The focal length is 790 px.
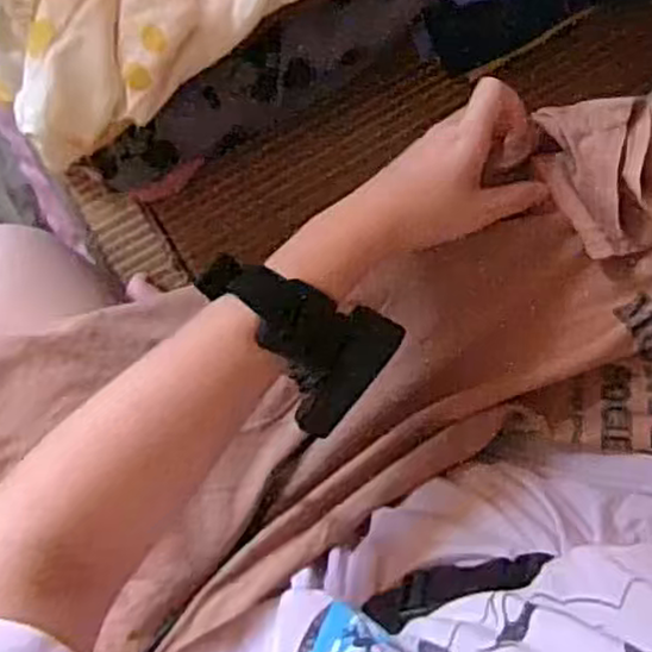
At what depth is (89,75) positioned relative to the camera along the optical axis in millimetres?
447

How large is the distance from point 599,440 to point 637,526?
0.203ft

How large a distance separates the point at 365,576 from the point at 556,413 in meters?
0.144

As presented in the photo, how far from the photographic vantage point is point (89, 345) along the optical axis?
529 millimetres

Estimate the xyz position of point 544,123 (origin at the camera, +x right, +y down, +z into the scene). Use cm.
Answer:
(13.4, -12.4, 46.1)

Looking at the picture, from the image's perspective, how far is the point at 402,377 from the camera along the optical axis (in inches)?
20.10

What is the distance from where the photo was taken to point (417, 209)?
42.7cm

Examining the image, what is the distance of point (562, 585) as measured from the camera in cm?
37.0

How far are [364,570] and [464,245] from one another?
7.60 inches

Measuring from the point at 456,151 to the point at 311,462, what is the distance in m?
0.212

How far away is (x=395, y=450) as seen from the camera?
512 millimetres

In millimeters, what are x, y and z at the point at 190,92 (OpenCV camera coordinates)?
(-84, -152, 519)

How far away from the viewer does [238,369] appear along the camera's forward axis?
1.284 ft

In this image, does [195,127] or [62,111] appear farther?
[195,127]

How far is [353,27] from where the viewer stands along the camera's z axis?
0.506 metres

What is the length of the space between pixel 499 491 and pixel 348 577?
0.095m

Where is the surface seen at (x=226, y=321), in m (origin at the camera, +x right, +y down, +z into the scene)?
(-0.042, -0.005, 0.391)

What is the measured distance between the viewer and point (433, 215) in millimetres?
431

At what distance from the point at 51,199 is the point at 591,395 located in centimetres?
42.3
